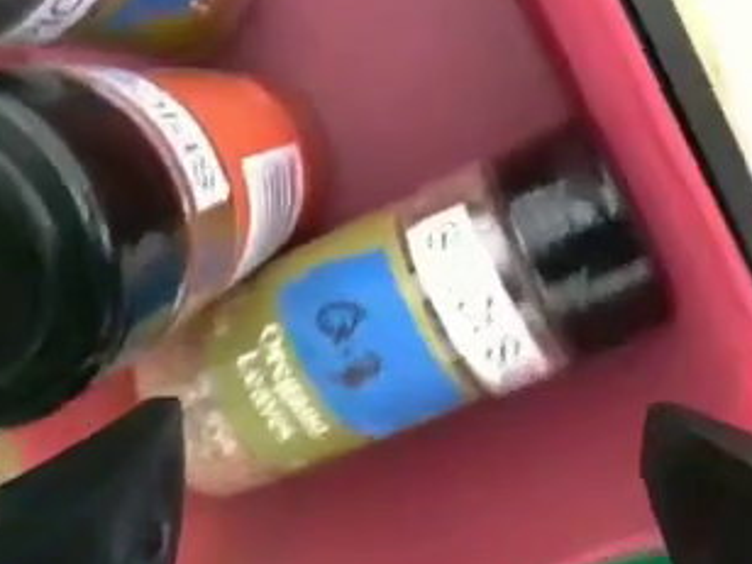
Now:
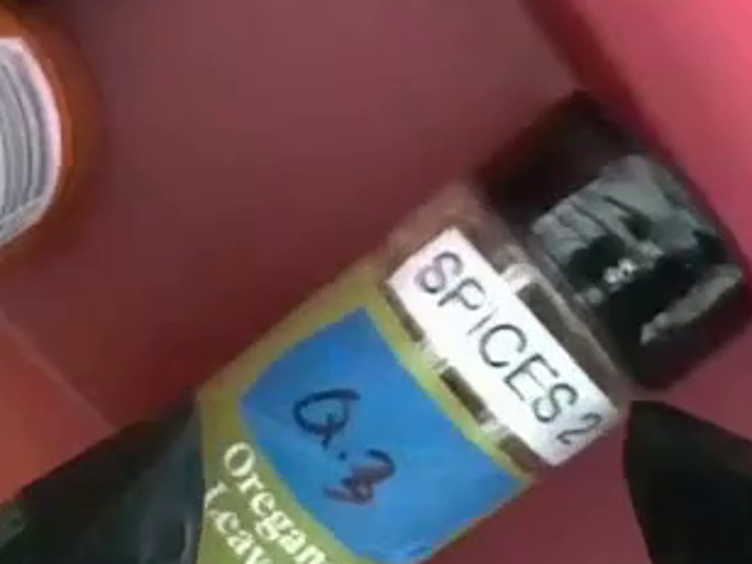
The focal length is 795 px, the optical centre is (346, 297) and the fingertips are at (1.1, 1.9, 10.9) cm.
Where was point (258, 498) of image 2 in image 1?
[280, 367]
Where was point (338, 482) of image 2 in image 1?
[338, 370]
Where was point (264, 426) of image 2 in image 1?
[294, 317]
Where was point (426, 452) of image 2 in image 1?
[404, 362]
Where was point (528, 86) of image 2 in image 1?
[538, 104]
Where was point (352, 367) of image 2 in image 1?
[366, 290]
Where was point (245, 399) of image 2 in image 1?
[283, 293]
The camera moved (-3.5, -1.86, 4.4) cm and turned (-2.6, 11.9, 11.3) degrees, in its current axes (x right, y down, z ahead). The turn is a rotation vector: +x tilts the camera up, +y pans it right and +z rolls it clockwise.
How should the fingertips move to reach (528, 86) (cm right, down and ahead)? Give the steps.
Match in image 1: (538, 104)
Lens distortion: small
Without the rotation = (538, 104) rotated by (2.6, -11.9, -11.3) degrees = (327, 53)
Shift in x = 327 - 528 = -201 px
Pixels from centre = 327 - 346 = -19 px
Depth = (focal length * move right - pixels from centre * move ahead) / shift = (795 * (-3.5) - (-19) * 4.4) / (-201) = (-2782.5 - (-83.6)) / (-201) = -2698.9 / (-201) = 13.4 cm
Right of the camera = (x - centre x) * depth / focal length = (528 - 346) * 13.4 / 795 = 3.1 cm
Down from the camera = (y - centre y) * depth / focal length = (86 - 297) * 13.4 / 795 = -3.6 cm
From the fingertips = (right, down, depth) - fingertips = (3.1, -3.6, 13.4) - (1.1, 1.9, 10.9) = (2.0, -5.5, 2.5) cm
Between the fingers? no
